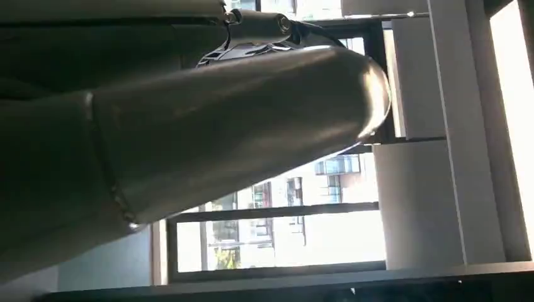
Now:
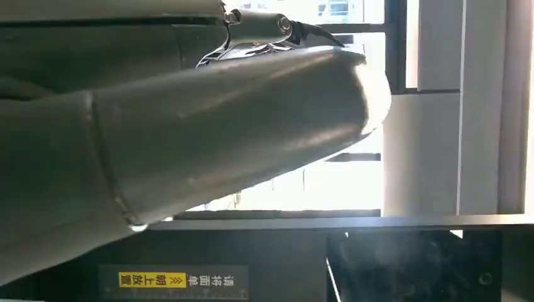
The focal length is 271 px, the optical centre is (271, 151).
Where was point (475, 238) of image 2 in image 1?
[467, 290]
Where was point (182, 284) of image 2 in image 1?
out of view
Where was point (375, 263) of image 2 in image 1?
out of view
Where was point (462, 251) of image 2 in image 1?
out of view
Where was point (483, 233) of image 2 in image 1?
[471, 282]
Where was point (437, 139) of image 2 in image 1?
[431, 184]
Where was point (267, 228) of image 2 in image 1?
[267, 288]
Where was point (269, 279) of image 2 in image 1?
out of view
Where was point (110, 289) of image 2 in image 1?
out of view
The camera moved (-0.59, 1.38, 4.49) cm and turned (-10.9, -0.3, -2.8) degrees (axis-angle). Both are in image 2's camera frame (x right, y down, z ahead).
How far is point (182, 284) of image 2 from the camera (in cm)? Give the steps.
Same point in image 1: out of view, so can't triangulate
Estimated depth: about 36.2 cm
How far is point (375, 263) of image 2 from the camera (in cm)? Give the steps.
Same point in image 1: out of view, so can't triangulate
Estimated depth: about 35.1 cm
